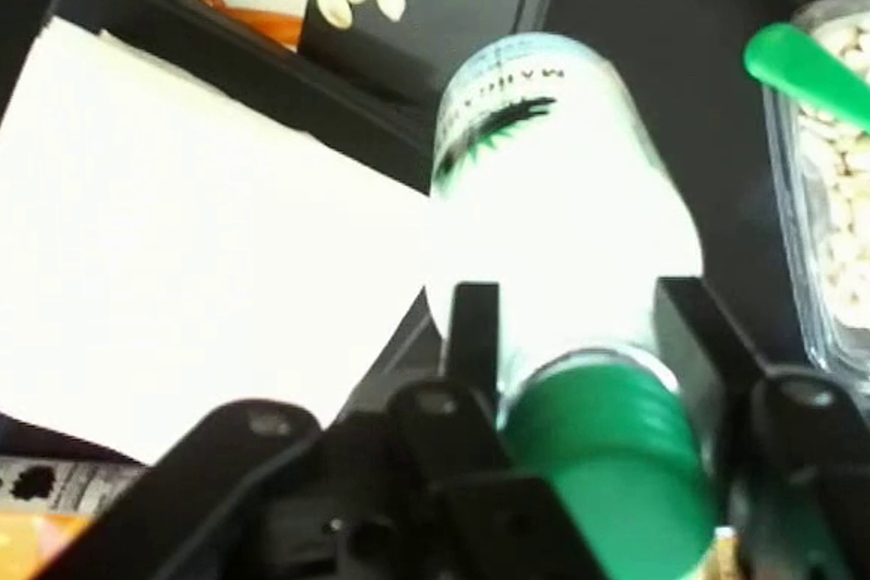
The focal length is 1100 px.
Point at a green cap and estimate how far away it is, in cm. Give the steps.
Pixel: (595, 429)
Edge pixels: (550, 373), (700, 558)
Span in the image = sqrt((700 - 550)^2 + (558 - 373)^2) = 238 px
Real span: about 2.8 cm
Depth = focal length * real span / span in the image = 1100 * 2.8 / 238 = 12.9 cm
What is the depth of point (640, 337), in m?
0.155
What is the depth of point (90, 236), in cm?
45.3
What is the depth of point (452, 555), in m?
0.096
